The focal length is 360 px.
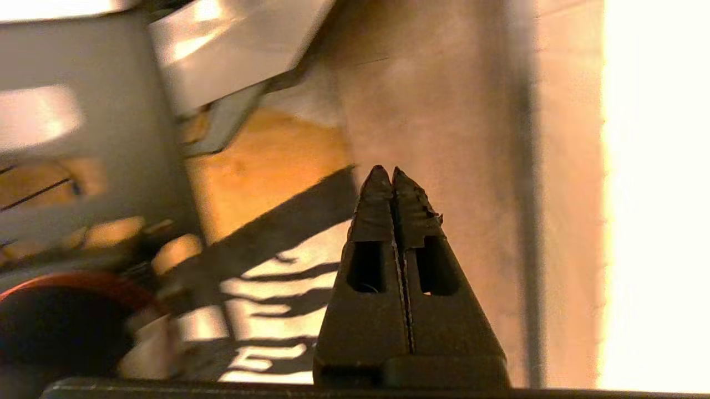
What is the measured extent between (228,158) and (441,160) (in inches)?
14.13

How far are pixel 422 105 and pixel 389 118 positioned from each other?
2.12 inches

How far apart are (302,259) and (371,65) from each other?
1.201 ft

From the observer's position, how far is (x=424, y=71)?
51.6 cm

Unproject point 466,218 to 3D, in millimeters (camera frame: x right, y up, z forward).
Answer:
(182, -30, 594)

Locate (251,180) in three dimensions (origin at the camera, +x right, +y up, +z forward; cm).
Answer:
(-18.4, 3.3, 62.6)

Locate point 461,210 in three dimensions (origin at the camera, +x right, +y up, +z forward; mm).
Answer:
(173, -18, 590)

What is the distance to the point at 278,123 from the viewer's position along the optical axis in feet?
1.93

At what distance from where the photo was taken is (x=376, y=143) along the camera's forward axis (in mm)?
577

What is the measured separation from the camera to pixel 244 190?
0.63 metres

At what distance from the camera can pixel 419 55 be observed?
50.9 cm

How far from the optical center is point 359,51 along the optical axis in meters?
0.52

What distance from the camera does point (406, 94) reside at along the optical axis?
53.4 centimetres

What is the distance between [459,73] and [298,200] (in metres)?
0.33

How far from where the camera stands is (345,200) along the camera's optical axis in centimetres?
62.4

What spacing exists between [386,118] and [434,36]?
132 mm

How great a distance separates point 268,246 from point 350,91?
1.061 ft

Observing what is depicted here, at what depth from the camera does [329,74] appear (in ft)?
1.79
